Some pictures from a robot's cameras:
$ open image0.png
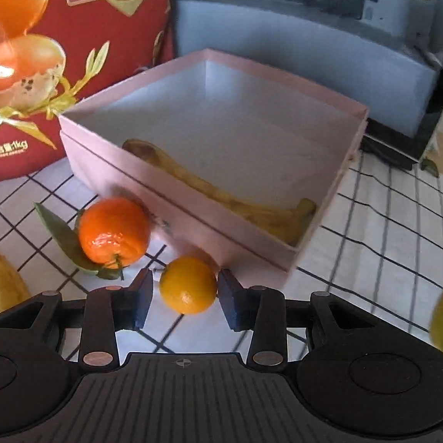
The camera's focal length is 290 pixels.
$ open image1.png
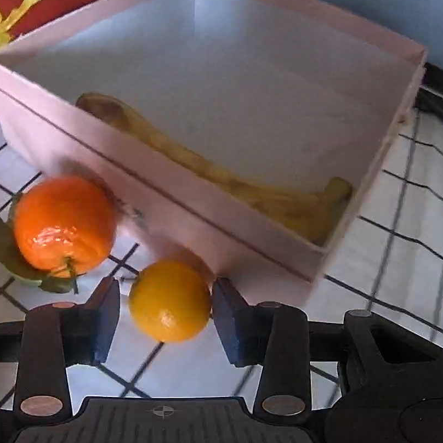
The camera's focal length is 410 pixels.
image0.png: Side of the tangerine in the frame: left.
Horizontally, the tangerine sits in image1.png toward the left.
